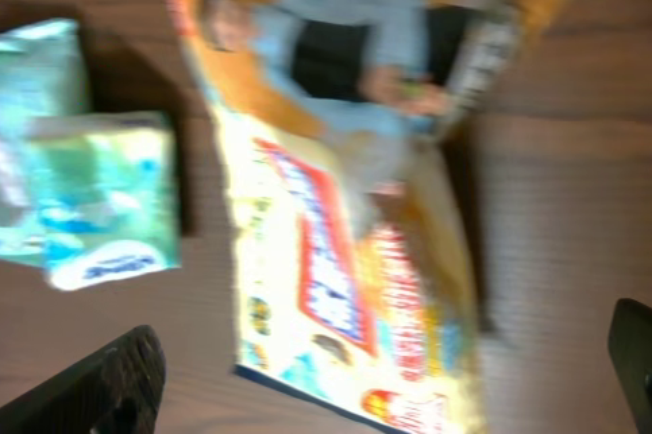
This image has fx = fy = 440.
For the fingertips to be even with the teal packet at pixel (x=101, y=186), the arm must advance 9 cm.
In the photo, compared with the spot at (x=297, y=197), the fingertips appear lower.
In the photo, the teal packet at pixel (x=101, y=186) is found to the left of the gripper.
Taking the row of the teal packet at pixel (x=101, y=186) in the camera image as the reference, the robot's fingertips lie below it.
